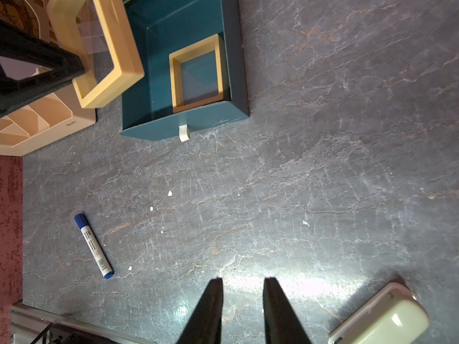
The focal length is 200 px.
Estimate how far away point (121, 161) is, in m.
0.39
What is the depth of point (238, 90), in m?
0.25
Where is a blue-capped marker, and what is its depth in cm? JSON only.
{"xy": [93, 246], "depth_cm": 39.6}
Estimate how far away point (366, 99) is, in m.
0.23
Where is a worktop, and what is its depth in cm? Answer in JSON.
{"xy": [360, 155], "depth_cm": 23.1}
